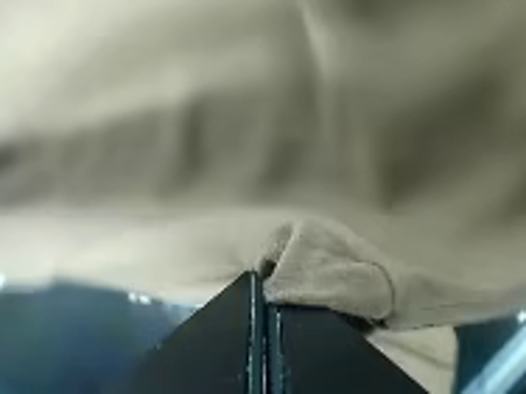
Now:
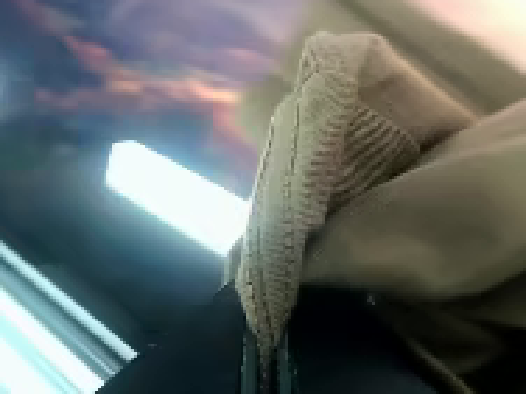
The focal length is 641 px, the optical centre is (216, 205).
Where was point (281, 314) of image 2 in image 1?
moved
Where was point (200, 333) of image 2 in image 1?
on the gripper
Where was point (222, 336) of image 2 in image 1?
on the gripper
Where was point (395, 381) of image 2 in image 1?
on the gripper
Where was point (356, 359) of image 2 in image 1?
on the gripper
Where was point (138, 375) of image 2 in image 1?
on the gripper
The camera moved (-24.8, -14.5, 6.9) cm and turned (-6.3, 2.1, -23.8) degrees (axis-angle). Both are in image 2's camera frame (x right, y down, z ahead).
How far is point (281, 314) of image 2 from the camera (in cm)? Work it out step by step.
Match in image 1: it moved, so can't triangulate
Depth ≈ 12.9 cm
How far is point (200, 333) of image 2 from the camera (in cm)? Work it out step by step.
Match in image 1: it moves with the camera, so can't triangulate
Depth ≈ 12.9 cm
